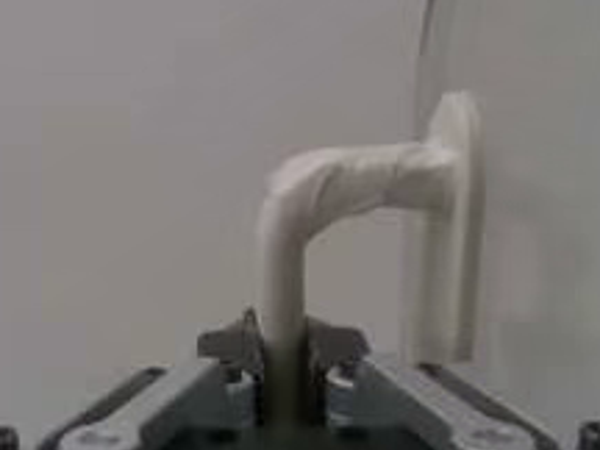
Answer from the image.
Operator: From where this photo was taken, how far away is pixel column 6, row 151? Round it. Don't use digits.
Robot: twenty-three inches
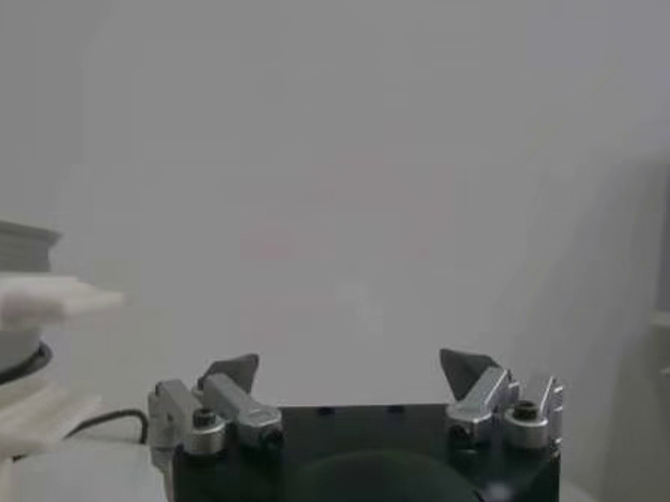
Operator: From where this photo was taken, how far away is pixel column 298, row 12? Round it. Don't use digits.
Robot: twenty-four inches
